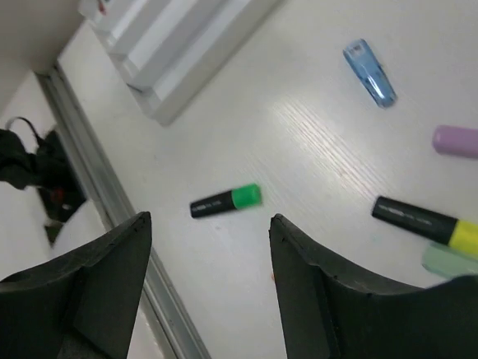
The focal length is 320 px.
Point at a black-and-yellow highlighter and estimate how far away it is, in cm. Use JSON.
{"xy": [453, 232], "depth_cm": 29.4}
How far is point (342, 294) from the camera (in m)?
0.061
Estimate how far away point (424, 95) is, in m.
0.337
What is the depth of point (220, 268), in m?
0.429
